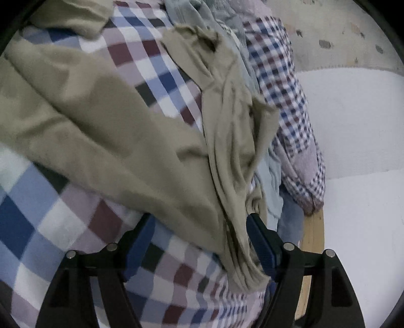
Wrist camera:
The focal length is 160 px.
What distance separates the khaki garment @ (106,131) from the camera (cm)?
8
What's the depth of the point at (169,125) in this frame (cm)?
14
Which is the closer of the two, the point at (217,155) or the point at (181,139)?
point at (181,139)
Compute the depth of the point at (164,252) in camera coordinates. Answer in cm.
12
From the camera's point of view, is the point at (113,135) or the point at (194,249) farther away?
point at (194,249)
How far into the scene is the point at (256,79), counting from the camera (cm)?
48
